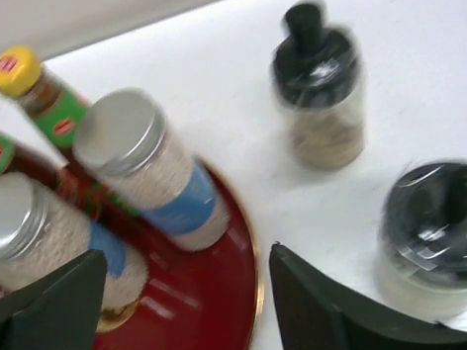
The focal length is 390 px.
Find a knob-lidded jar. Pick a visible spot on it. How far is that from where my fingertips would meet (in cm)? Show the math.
Where the fingertips would meet: at (186, 256), depth ≈ 14.9 cm
Knob-lidded jar: at (317, 89), depth ≈ 25.4 cm
Ahead = object depth − fingertip depth = 25.4 − 14.9 = 10.5 cm
Right of the fingertips ≈ 8.2 cm
Down from the fingertips ≈ -9.6 cm
Distance = √(ahead² + right² + down²) = √(10.5² + 8.2² + (-9.6)²) = 16.4 cm
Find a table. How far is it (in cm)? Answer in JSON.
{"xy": [435, 35], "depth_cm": 35.8}
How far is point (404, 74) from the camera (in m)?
0.353
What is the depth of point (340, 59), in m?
0.248
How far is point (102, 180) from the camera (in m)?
0.246
